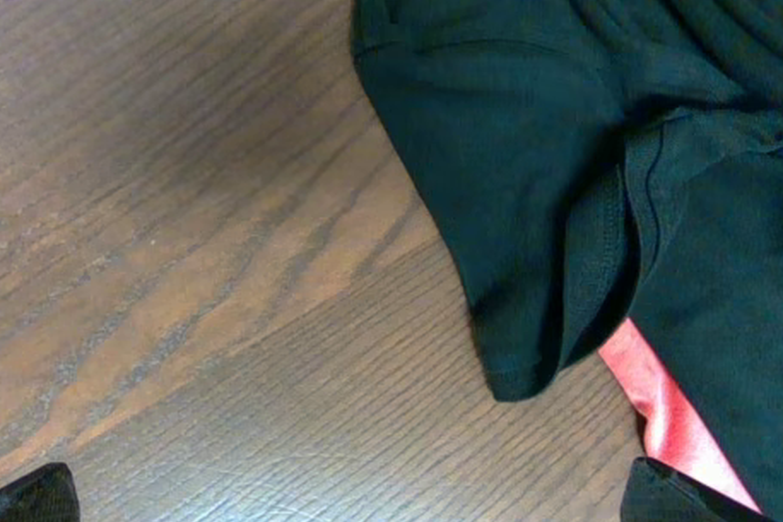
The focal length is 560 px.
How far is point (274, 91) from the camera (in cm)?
25.2
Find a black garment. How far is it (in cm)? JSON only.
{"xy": [645, 141], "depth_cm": 23.6}
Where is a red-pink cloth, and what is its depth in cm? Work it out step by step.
Position in the image: (679, 442)
Edges: (645, 447), (697, 414)
Apparent size = √((697 - 645)² + (447 - 414)²) = 62 px
Actual size ≈ 2.8 cm
Depth = focal length × actual size / apparent size = 560 × 2.8 / 62 = 25.3 cm
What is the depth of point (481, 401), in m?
0.249
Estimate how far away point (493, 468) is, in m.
0.247
